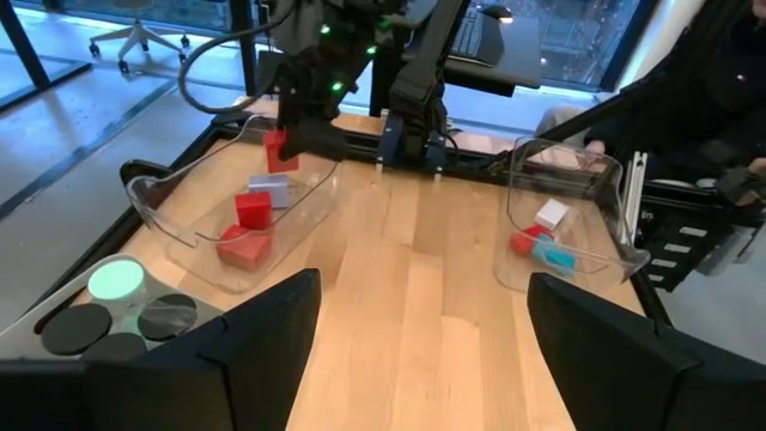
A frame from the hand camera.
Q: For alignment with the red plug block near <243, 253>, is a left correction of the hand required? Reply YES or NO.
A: YES
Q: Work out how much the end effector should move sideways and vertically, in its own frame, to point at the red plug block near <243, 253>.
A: 19.2 centimetres to the left; 15.1 centimetres down.
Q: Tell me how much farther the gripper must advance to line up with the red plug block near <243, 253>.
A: About 34.6 centimetres.
